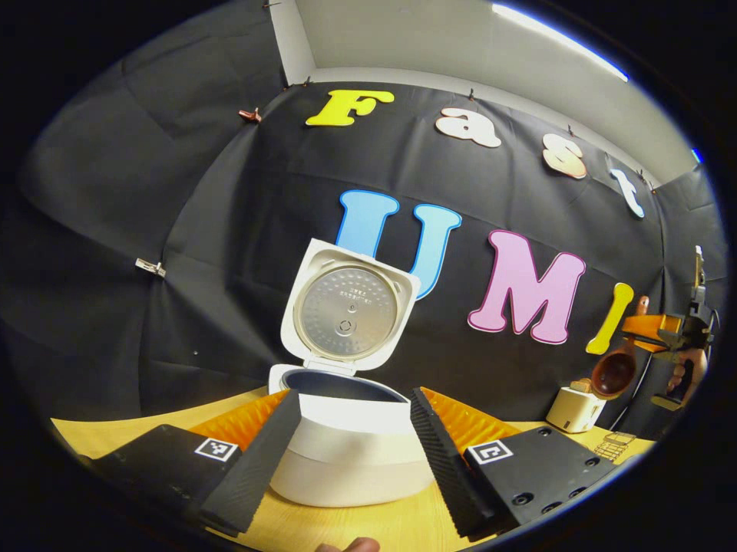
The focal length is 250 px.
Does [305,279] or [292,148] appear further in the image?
[292,148]

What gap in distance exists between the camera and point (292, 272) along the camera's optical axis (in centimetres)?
64.9

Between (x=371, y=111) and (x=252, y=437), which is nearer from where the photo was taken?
(x=252, y=437)

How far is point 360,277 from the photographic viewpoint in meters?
0.460

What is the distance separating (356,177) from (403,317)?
464 mm

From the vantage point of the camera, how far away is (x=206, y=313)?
0.614 meters

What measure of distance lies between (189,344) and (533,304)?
3.313ft

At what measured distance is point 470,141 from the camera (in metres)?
0.660

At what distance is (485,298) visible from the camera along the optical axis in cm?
58.8

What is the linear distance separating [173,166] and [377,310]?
748 millimetres

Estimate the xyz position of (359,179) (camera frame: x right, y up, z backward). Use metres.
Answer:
(-0.023, 0.314, -0.655)

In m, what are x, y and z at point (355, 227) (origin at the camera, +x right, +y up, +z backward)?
(-0.033, 0.145, -0.629)

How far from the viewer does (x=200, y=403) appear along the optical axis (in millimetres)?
539

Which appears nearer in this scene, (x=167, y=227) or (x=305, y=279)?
(x=305, y=279)

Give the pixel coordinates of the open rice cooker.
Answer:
[348,452]

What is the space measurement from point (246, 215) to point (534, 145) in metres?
1.058

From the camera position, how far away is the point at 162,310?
0.529 metres

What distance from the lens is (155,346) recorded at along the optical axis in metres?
0.491
